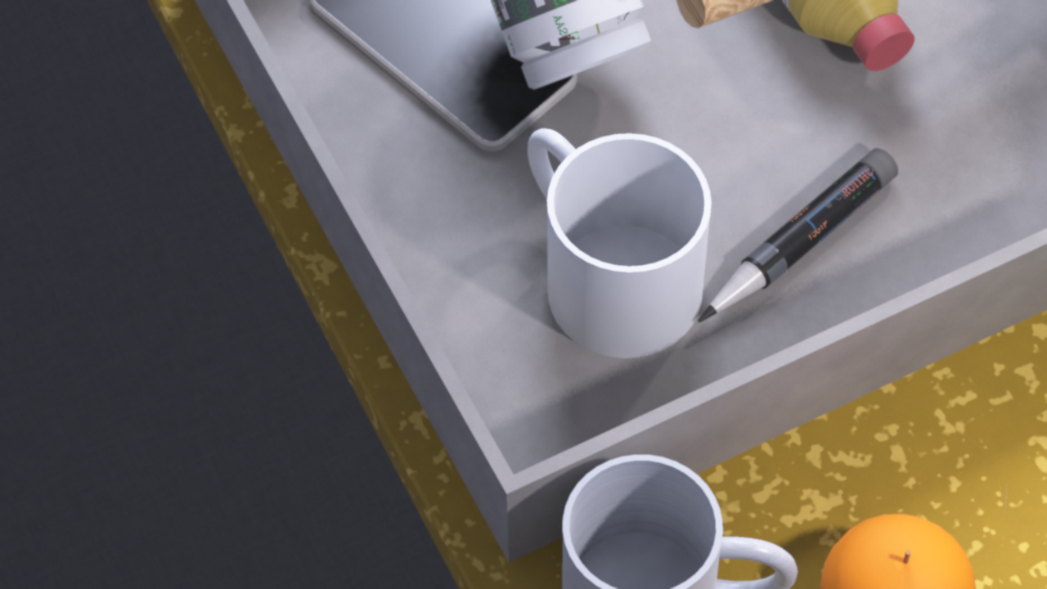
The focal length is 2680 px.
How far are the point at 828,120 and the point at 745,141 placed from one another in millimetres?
46

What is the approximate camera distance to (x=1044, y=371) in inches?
53.22

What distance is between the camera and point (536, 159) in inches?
53.61

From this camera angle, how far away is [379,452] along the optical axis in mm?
2349

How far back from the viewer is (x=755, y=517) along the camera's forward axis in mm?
1312

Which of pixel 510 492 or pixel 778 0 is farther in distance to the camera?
pixel 778 0

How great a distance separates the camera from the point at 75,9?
2.596 metres

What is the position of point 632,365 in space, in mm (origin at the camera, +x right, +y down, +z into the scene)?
(55, 36, 1352)

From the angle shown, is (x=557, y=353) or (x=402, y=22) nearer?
(x=557, y=353)

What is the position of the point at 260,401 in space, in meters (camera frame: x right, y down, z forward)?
(-0.233, 0.095, 2.376)

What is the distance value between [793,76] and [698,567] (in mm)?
295

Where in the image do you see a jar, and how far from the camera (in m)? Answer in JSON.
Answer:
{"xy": [568, 34], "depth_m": 1.364}

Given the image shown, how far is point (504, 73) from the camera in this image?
1434 millimetres

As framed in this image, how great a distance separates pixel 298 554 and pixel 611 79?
0.954m

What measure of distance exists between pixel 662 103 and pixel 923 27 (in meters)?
0.152

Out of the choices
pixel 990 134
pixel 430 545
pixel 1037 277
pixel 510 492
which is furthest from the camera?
pixel 430 545

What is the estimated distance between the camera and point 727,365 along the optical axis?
4.435ft

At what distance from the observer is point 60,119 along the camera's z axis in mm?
2530

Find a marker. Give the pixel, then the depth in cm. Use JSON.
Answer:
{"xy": [806, 228], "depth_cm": 137.1}
